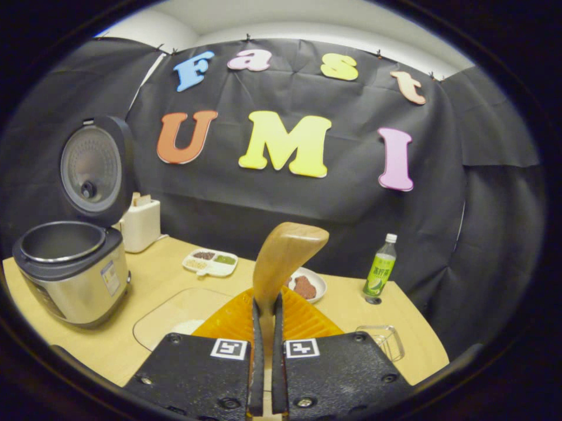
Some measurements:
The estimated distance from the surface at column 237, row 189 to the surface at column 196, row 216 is 22 cm.
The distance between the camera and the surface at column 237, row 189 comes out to 72 cm.
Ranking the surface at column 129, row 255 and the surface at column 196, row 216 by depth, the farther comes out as the surface at column 196, row 216.
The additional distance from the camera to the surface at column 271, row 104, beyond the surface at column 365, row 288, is 25 cm.
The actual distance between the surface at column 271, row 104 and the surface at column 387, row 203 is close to 67 cm.
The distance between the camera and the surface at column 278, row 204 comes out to 71 cm.
